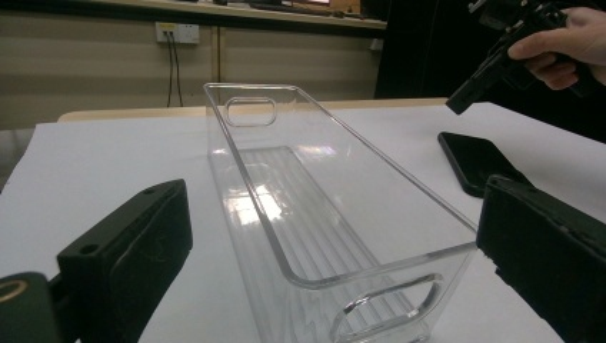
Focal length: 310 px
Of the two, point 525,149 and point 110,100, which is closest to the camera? Point 525,149
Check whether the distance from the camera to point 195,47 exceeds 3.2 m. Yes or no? No
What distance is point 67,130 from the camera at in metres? 0.34 m
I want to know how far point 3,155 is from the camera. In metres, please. 1.50 m
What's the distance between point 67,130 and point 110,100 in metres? 1.16 m
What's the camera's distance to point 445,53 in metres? 1.38 m
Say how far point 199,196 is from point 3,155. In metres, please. 1.85 m
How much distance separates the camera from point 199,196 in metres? 0.27 m
